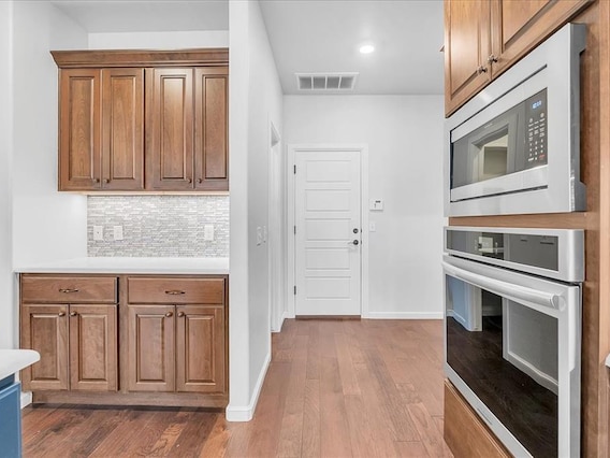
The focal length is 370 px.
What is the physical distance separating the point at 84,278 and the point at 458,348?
217 centimetres

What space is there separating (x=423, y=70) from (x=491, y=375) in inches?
127

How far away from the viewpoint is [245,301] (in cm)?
218

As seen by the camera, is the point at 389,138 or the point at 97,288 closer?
the point at 97,288

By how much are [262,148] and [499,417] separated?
2219mm

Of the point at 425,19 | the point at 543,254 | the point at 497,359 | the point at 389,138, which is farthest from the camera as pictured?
the point at 389,138

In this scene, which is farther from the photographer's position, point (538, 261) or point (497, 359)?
point (497, 359)

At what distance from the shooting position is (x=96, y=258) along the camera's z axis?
2841 mm

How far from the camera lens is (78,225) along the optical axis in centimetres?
285

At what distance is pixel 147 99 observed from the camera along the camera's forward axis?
255 centimetres

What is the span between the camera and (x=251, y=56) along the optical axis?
7.65 feet

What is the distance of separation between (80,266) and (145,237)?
57 centimetres

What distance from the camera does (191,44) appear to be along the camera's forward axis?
2960mm

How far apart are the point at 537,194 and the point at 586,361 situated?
440 mm

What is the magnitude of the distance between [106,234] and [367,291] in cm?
280

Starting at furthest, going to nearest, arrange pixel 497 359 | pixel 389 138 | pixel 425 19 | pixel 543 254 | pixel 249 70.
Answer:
pixel 389 138 → pixel 425 19 → pixel 249 70 → pixel 497 359 → pixel 543 254

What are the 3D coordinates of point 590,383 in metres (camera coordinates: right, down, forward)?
(0.69, 0.37, 0.86)

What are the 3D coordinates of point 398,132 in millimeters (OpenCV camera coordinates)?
(1123, -1145, 4321)

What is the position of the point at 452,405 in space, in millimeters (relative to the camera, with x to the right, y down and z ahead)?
(680, 813, 1660)

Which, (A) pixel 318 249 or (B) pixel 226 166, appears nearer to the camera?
(B) pixel 226 166

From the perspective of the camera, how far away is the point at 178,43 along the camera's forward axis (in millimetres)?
2965

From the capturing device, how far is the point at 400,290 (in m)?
4.35

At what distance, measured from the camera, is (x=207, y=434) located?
80.2 inches
